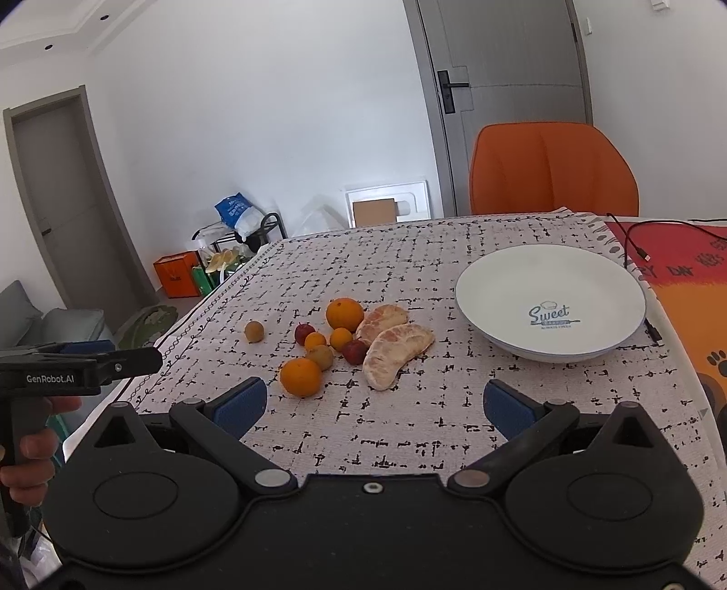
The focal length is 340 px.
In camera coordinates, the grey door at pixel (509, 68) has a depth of 129 centimetres.
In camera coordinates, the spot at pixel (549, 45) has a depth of 116 centimetres.
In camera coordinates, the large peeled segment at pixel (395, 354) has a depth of 32 centimetres.
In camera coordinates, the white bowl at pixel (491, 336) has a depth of 27 centimetres.
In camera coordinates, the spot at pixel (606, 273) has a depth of 32 centimetres.
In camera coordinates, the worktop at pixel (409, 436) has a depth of 25 centimetres.
